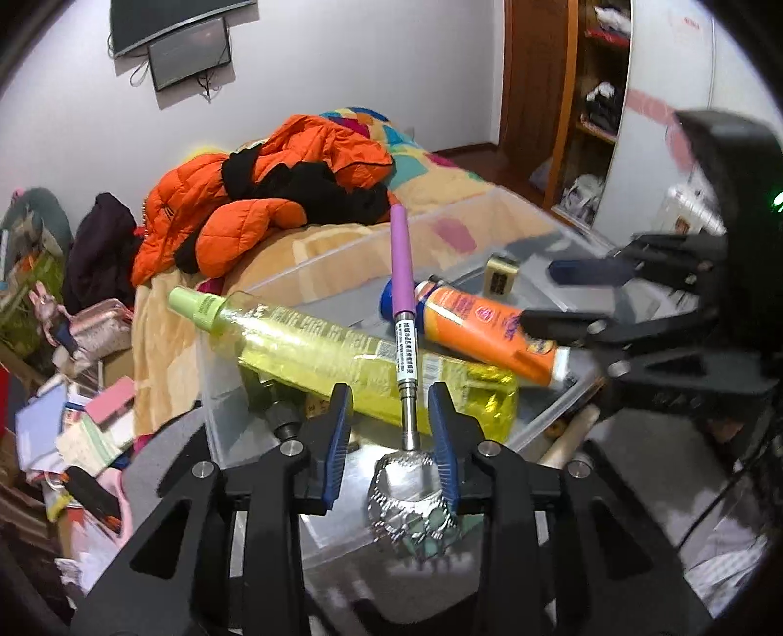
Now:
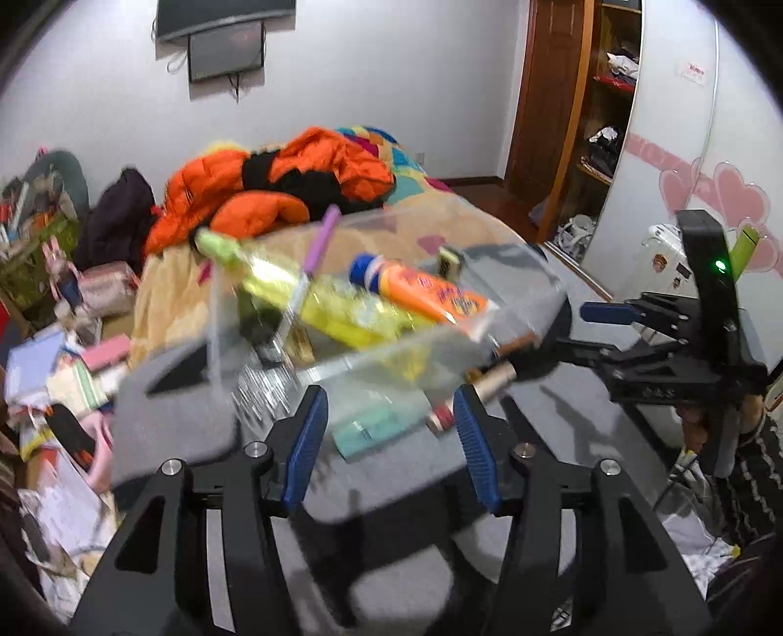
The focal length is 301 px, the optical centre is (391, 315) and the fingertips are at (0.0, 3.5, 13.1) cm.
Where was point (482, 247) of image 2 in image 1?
[524, 242]
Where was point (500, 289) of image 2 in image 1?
[557, 297]
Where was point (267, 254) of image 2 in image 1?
[264, 307]
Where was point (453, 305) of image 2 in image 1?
[524, 340]
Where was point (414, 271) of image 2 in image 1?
[467, 299]
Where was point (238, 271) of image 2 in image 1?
[228, 336]
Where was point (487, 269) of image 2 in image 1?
[537, 272]
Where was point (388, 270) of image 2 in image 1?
[432, 300]
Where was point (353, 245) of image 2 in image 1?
[366, 255]
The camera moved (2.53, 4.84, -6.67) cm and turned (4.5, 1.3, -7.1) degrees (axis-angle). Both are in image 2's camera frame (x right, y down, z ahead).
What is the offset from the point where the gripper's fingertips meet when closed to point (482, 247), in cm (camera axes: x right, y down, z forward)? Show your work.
Match in image 1: (524, 242)
Lens distortion: too large to triangulate
Depth by eye: about 29.0 cm
Right of the camera: about 9.2 cm
Down from the camera: about -6.9 cm
From the fingertips = (right, down, depth) - fingertips = (9.2, -6.9, 29.0) - (0.0, 3.5, 13.1) = (9.2, -10.4, 15.9) cm
Would the fingertips close on that exact spot? no
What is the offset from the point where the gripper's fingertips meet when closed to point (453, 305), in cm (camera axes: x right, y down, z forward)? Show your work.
Match in image 1: (524, 340)
Lens distortion: small
Corrected for the turn = (524, 340) rotated by (-4.5, -1.3, 7.1) degrees = (512, 380)
Parallax in y = 380 - 305 = 75 px
Pixels from centre = 380 - 315 = 65 px
Depth = (focal length * move down - pixels from centre * move ahead) / parallax = (301 * 4.84 - 65 * (-6.67)) / 75 = (1456.84 - (-433.55)) / 75 = 1890.39 / 75 = 25.2 cm
Right of the camera = (x - centre x) * depth / focal length = (453 - 391) * 25.2 / 301 = 5.2 cm
Down from the camera = (y - centre y) * depth / focal length = (305 - 315) * 25.2 / 301 = -0.8 cm
From the fingertips = (right, down, depth) - fingertips = (5.2, -0.8, 25.2) - (0.0, 3.5, 13.1) = (5.2, -4.3, 12.1) cm
Would the fingertips close on that exact spot? no
